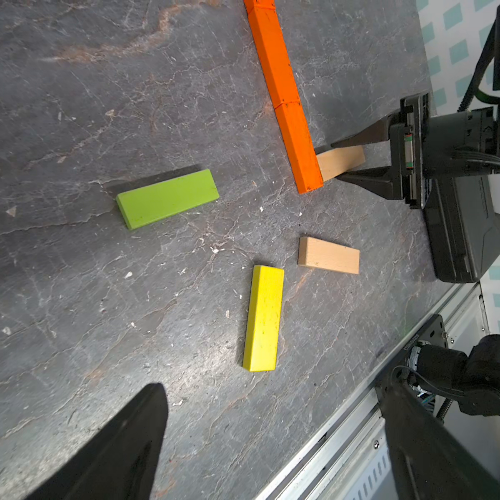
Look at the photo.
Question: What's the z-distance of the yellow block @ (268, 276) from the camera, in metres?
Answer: 0.264 metres

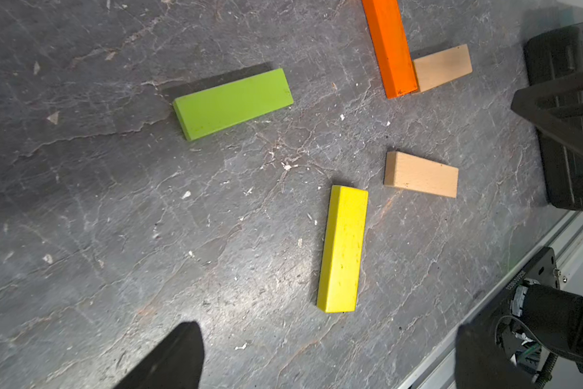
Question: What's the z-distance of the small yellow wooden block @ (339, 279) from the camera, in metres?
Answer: 0.245 metres

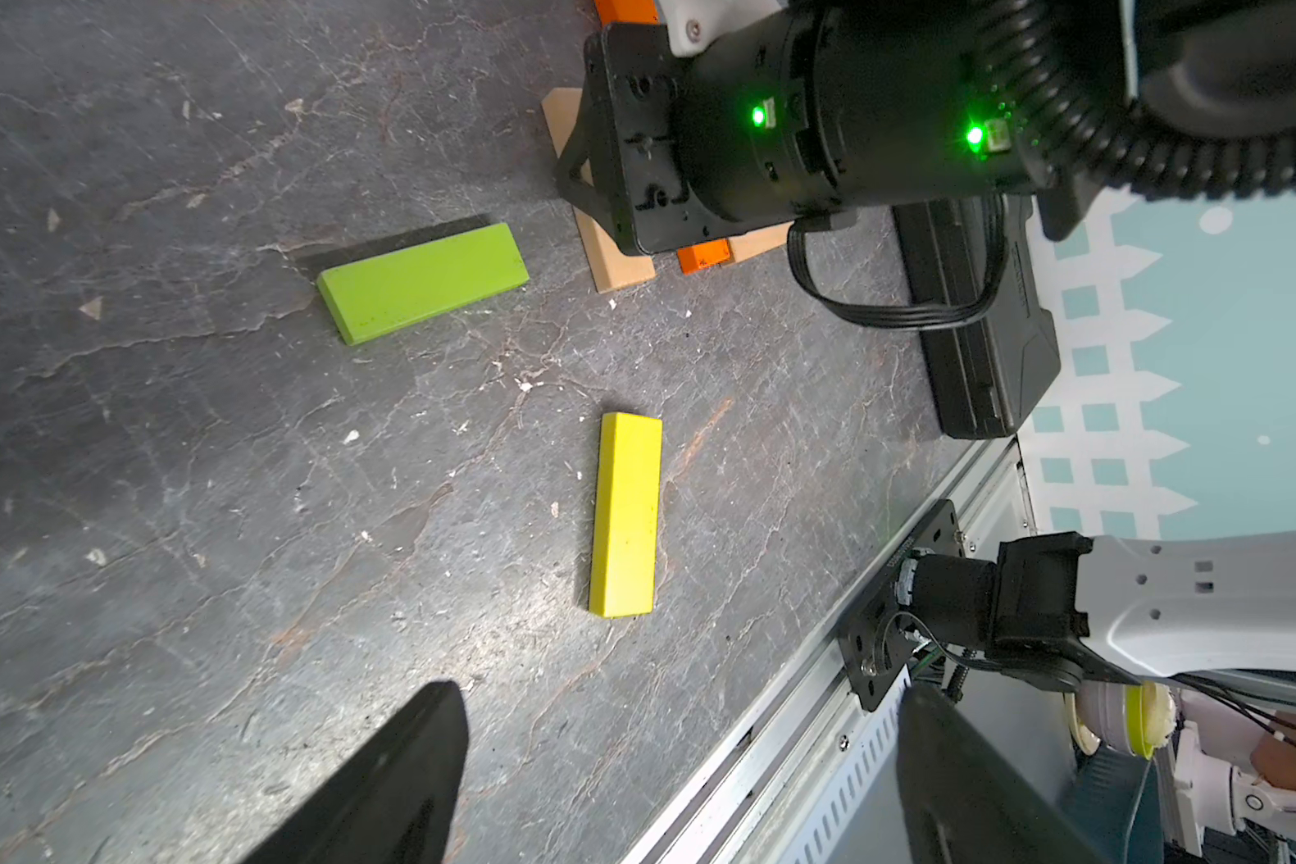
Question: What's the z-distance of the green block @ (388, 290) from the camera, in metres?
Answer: 0.201 metres

